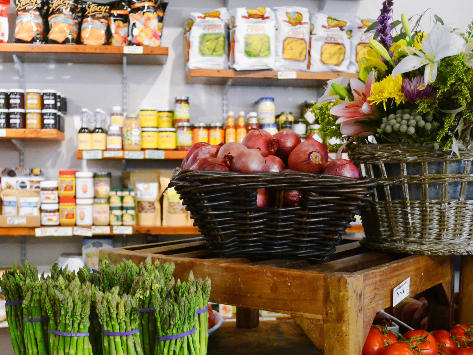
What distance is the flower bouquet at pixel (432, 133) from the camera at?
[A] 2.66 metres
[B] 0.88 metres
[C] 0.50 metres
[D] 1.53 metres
D
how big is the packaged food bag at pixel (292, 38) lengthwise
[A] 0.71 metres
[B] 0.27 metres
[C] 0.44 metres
B
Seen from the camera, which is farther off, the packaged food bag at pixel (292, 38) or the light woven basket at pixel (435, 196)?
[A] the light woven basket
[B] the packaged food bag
B
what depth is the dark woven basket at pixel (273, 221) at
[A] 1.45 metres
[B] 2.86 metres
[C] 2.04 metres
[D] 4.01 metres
A
